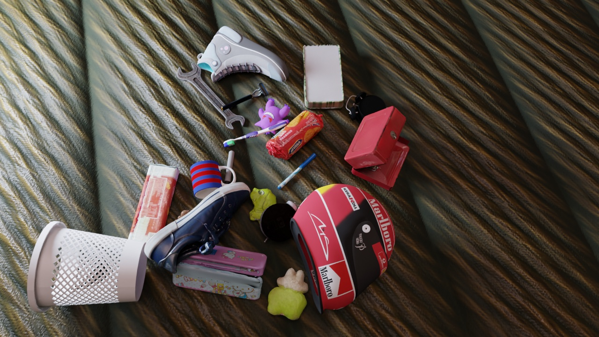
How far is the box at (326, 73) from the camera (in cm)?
126.1
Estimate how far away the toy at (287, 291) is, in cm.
101.7
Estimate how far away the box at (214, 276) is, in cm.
103.4
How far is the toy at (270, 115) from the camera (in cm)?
119.4
